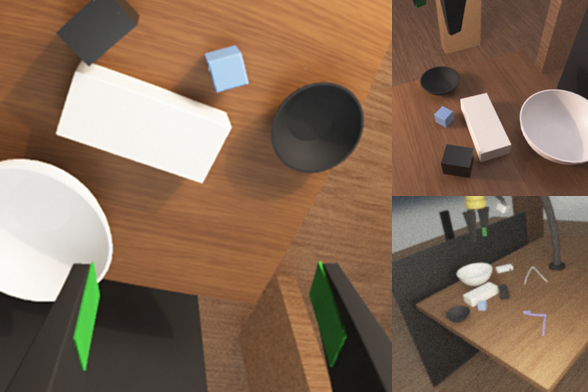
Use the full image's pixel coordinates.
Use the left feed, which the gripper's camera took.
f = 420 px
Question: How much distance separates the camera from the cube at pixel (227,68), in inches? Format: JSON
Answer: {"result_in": 15.0}

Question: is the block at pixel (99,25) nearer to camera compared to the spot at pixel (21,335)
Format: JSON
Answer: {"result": true}

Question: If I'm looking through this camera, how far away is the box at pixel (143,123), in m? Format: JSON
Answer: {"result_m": 0.399}

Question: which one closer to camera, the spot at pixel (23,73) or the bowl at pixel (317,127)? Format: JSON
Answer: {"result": "spot at pixel (23,73)"}

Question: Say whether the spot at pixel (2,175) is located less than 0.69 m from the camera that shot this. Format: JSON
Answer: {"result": true}

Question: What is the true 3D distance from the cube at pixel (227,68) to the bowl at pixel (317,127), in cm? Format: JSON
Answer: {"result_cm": 13.8}

